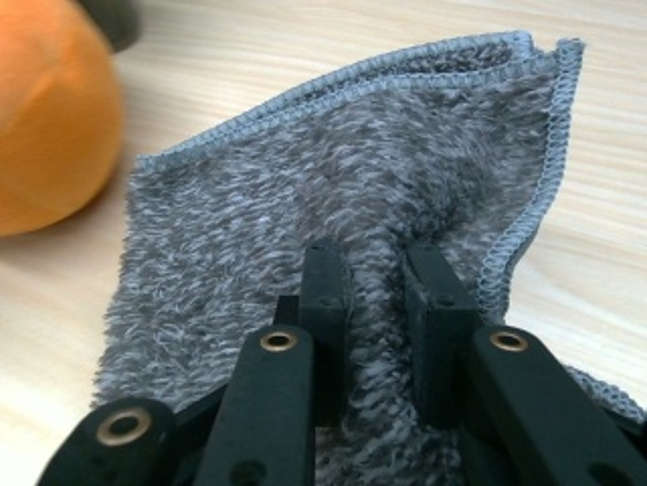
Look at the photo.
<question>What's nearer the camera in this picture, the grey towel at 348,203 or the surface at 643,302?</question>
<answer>The grey towel at 348,203.</answer>
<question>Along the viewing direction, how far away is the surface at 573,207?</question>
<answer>21.5cm.</answer>
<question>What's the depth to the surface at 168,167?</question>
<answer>17.4cm.</answer>
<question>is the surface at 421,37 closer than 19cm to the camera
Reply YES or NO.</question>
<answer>NO.</answer>
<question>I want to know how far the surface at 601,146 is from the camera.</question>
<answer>23.9cm.</answer>
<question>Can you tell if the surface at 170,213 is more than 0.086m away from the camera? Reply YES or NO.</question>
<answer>YES.</answer>
